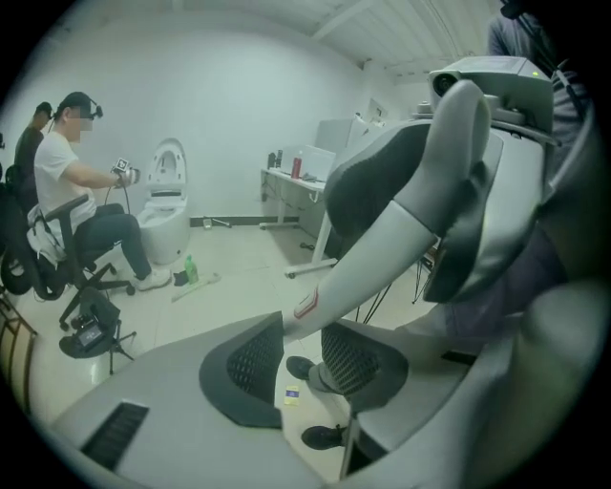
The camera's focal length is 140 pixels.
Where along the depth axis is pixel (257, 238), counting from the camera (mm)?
1637
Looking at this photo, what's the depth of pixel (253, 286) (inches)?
40.7
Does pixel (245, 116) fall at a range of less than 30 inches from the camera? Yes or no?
no
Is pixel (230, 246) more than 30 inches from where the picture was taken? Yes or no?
yes
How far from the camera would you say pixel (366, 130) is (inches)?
51.8
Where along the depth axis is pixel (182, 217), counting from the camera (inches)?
41.1
